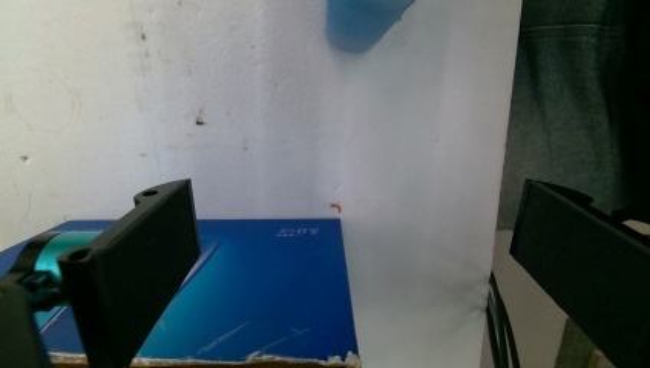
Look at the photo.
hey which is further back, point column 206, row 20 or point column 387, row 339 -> point column 387, row 339
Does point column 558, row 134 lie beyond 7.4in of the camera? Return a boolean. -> True
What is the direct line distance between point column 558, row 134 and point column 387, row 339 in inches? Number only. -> 10.7
